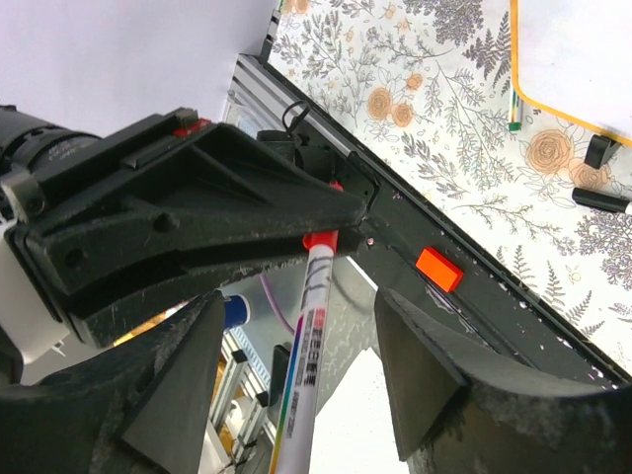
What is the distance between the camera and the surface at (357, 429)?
About 63.6 cm
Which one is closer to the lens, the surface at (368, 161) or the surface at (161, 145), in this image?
The surface at (161, 145)
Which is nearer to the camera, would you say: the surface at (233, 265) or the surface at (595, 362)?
The surface at (233, 265)
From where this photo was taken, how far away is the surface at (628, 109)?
About 31.2 cm
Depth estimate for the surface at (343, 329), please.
About 64.2 cm
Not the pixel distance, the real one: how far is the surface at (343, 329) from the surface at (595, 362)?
About 33.2 cm
